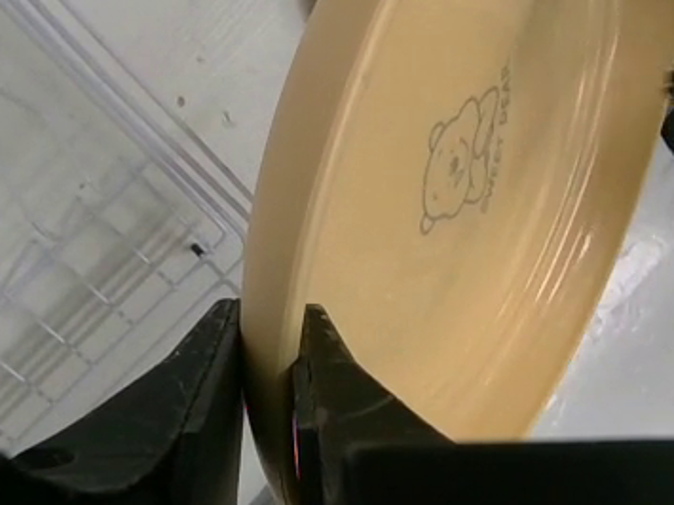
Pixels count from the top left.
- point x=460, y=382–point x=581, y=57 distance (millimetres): 108
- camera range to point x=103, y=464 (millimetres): 71
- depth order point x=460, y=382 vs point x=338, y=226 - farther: point x=460, y=382
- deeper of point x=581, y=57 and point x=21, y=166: point x=21, y=166
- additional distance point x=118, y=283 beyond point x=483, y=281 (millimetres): 182
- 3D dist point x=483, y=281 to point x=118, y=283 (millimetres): 248
